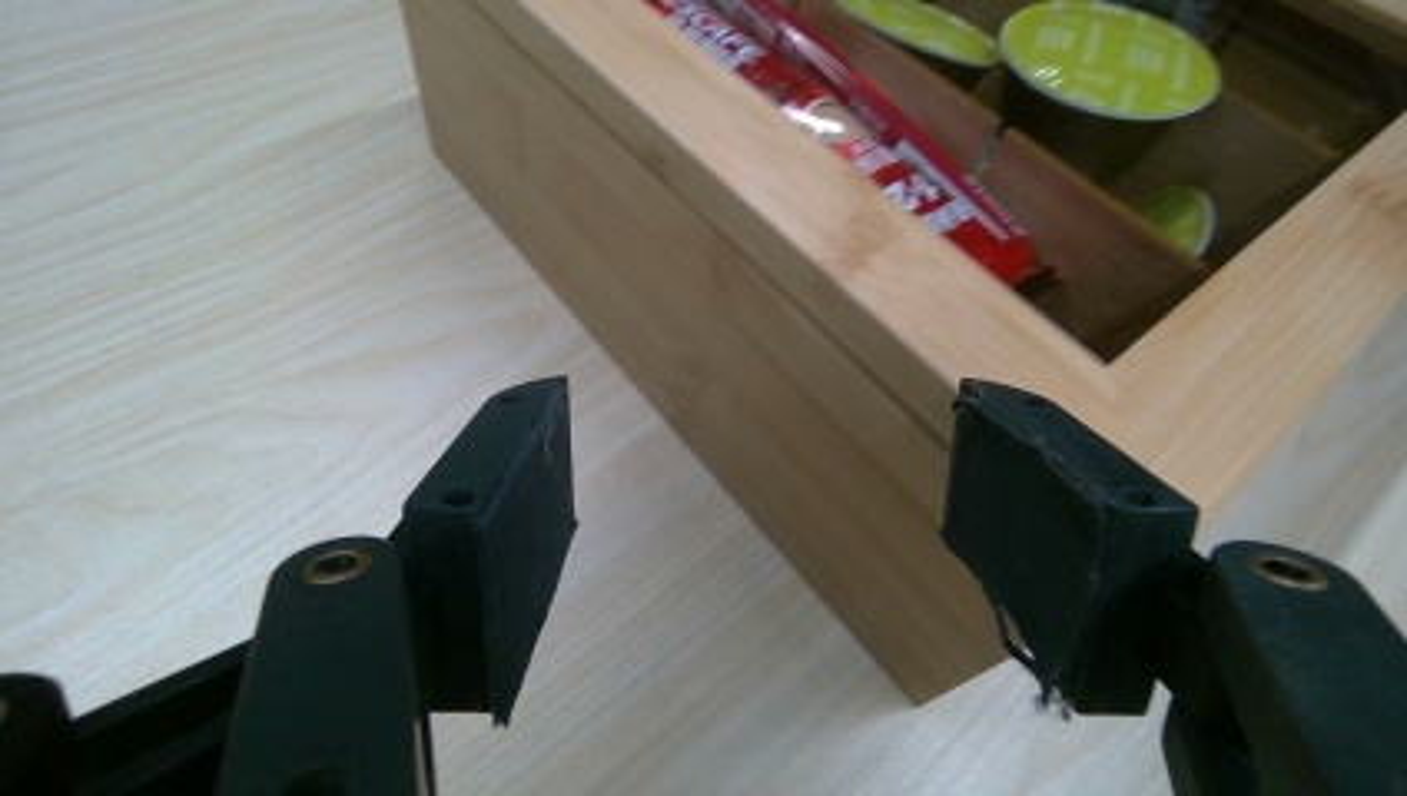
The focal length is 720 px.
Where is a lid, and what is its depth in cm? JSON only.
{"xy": [1096, 54], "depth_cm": 17.8}
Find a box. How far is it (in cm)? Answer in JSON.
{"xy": [794, 316], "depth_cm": 12.9}
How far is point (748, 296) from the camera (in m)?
0.138
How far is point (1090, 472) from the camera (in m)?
0.071
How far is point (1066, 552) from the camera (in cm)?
7.2
